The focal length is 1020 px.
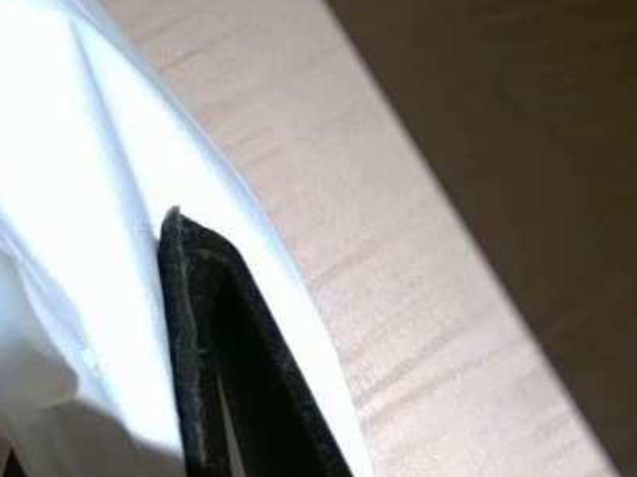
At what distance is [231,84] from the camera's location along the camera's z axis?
0.368m

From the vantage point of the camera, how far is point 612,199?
40.6cm

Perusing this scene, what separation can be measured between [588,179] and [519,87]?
0.139ft

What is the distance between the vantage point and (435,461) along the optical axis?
1.116ft

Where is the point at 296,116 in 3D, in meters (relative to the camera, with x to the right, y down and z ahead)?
(-0.009, -0.044, 0.372)

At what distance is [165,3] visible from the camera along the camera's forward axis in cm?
37.2

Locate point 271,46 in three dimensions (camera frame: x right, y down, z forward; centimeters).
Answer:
(-1.9, -7.0, 38.0)

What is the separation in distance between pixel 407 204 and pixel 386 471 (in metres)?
0.095

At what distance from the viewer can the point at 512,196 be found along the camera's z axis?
0.391 meters

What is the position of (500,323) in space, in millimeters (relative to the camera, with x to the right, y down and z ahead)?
(58, 29, 369)

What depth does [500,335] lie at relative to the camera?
0.367 m

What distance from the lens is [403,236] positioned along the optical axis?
1.210 ft

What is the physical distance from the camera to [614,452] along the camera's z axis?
0.365 meters

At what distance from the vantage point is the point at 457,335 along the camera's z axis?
14.20 inches

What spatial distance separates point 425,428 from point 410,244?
6.4 centimetres
